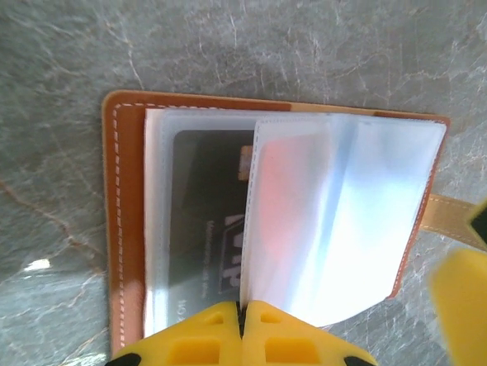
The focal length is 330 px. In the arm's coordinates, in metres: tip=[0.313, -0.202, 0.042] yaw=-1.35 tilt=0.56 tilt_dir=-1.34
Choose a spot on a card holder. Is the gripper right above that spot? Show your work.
Card holder: at (124, 107)
Going straight down, the gripper lands at: (210, 282)
Gap right in the image ≈ -0.016 m
Gap up in the image ≈ 0.058 m
Image right, in the arm's axes = (cos(yaw), sin(yaw)) = (cos(-1.35), sin(-1.35)) = (0.219, -0.976)
Image up, in the arm's axes = (-sin(yaw), cos(yaw)) = (0.976, 0.219)
Move = gap right × image right + gap up × image up = -0.016 × (0.219, -0.976) + 0.058 × (0.976, 0.219) = (0.053, 0.028) m
New position = tip + move = (0.313, -0.202) + (0.053, 0.028) = (0.366, -0.174) m
Length of the move = √(0.053² + 0.028²) = 0.060 m
Lined up (within 0.02 m)? 0.060 ≥ 0.02, so no
